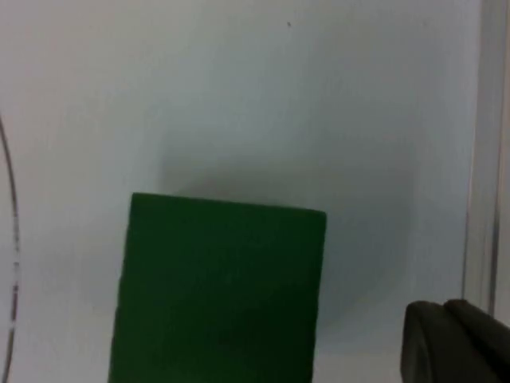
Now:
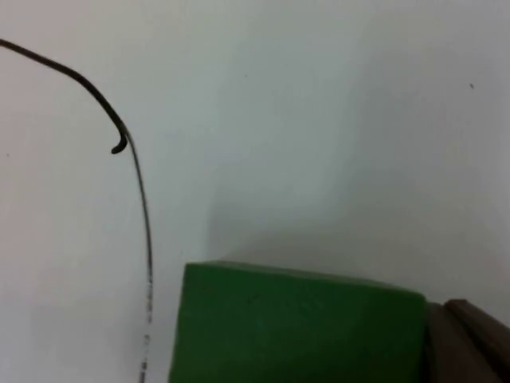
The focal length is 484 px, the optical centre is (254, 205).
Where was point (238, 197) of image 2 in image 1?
[92, 136]
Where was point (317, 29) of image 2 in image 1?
out of view
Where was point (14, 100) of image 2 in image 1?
out of view
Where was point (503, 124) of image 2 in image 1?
[321, 54]
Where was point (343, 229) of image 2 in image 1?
[187, 157]
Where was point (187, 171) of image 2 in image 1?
[44, 115]
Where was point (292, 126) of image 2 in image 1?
[136, 67]
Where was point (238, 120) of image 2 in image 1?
[87, 65]
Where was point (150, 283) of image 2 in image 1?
[19, 219]
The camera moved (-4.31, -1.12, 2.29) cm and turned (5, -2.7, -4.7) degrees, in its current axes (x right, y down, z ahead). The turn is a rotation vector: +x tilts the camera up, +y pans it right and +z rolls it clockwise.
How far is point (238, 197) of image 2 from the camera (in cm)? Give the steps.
In image 1: (92, 136)
Lens distortion: small
With the camera's turn undone = (92, 136) rotated by (-5, 2.7, 4.7) degrees = (123, 168)
Shift in x = 123 - 238 = -115 px
Pixels from centre = 123 - 254 = -131 px
Depth = (focal length * move right - pixels from centre * move ahead) / shift = (484 * (-4.31) - (-131) * 2.29) / (-115) = (-2086.04 - (-299.99)) / (-115) = -1786.05 / (-115) = 15.5 cm
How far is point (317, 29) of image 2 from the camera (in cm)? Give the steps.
In image 1: out of view, so can't triangulate
Depth ~ 16.3 cm
